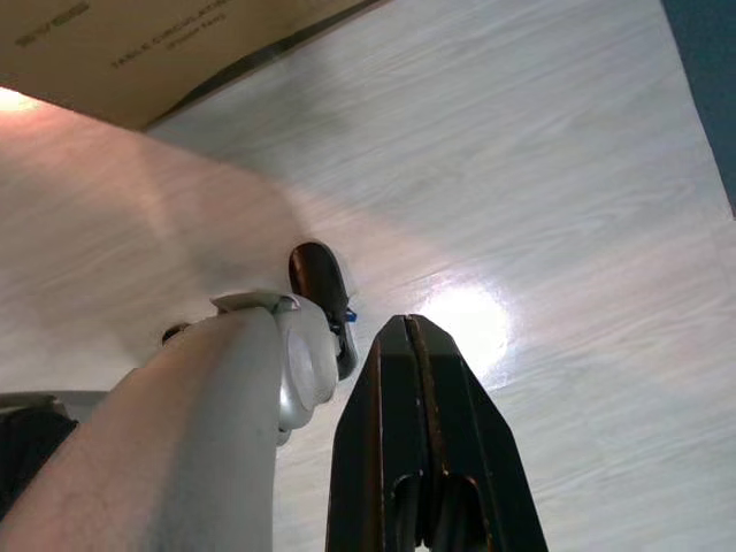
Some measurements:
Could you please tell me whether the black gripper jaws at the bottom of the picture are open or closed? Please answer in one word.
Closed

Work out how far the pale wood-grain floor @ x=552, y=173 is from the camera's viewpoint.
59.2 centimeters

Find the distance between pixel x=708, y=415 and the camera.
61.0 centimeters

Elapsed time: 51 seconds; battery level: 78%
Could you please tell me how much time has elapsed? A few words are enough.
51 seconds

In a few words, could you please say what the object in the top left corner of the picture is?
A brown cardboard box

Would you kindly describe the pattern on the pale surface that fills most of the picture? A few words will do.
Streaky wood grain

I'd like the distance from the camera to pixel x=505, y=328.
61.6 centimeters

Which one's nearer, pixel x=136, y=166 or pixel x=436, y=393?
pixel x=436, y=393

